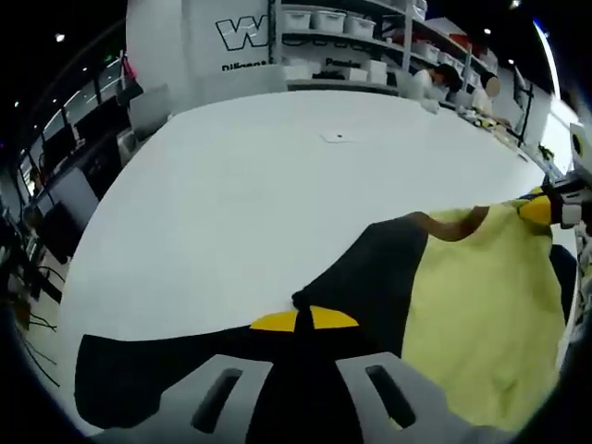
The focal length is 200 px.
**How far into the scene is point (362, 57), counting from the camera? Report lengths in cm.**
Roughly 191.5 cm.

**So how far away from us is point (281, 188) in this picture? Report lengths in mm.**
Roughly 221 mm.

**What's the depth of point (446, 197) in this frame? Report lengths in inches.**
Roughly 8.3 in.

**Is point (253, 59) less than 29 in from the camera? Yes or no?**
No.

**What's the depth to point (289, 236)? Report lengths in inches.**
Roughly 6.8 in.

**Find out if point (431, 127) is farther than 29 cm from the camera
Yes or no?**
Yes.

